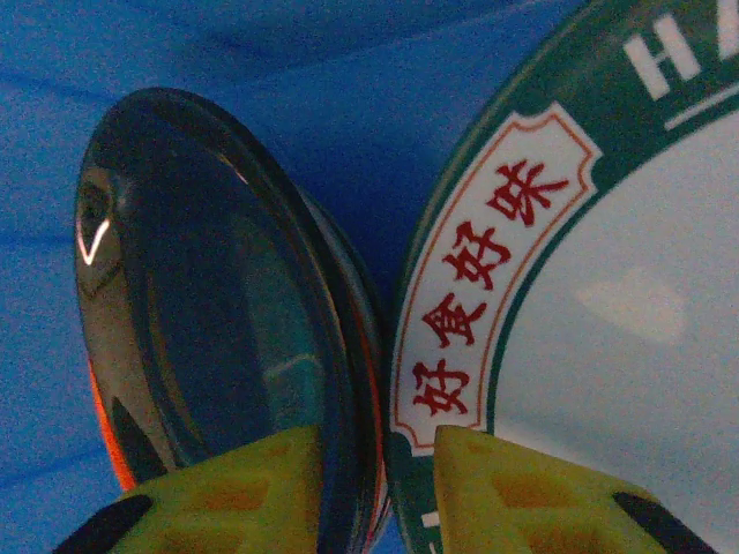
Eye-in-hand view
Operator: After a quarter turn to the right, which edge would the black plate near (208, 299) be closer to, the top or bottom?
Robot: top
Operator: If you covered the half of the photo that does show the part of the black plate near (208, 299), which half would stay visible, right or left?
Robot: right
